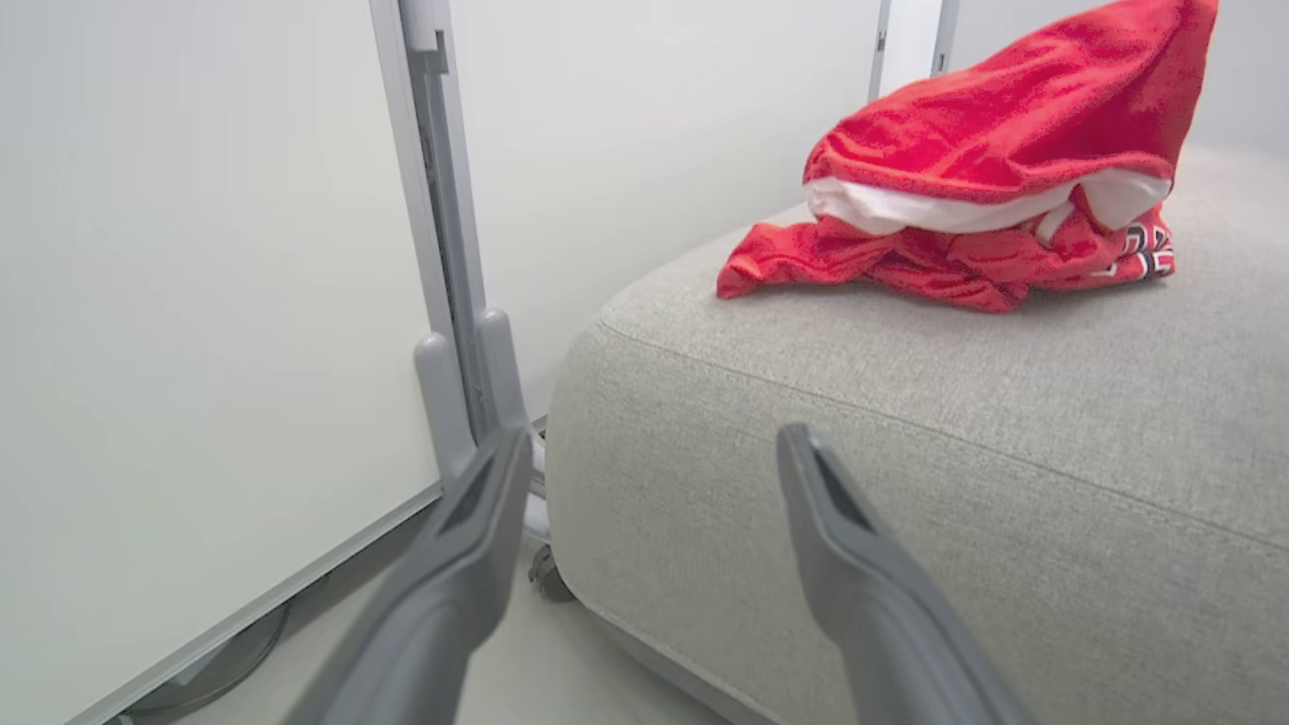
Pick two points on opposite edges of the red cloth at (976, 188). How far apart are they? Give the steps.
True size ≈ 13.8 cm
Opposite edges: (950, 73), (1005, 310)
Size in the image = sqrt((1005 - 950)^2 + (310 - 73)^2) = 243 px
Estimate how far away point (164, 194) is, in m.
0.425
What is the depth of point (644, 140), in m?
0.819
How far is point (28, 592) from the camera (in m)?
0.416
